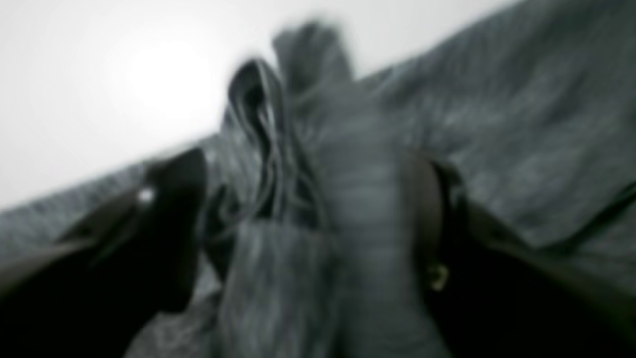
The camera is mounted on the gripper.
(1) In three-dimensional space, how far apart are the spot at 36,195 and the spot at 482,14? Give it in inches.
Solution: ~8.7 inches
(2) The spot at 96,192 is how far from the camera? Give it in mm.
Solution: ~178 millimeters
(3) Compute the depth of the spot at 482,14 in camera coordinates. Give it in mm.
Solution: ~182 millimeters
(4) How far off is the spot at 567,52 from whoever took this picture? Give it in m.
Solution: ~0.173 meters
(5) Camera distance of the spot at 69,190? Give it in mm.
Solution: ~179 millimeters
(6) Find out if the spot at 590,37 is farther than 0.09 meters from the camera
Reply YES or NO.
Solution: YES
